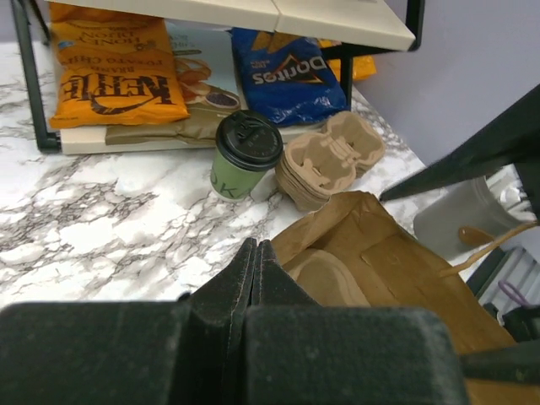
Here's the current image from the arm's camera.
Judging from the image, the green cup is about 11.6 centimeters long.
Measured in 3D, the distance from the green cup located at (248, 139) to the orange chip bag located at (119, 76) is 20.3 centimeters.
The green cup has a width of 7.7 centimeters.
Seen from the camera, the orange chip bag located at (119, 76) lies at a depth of 44.4 centimeters.
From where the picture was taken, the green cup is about 41.2 centimeters away.
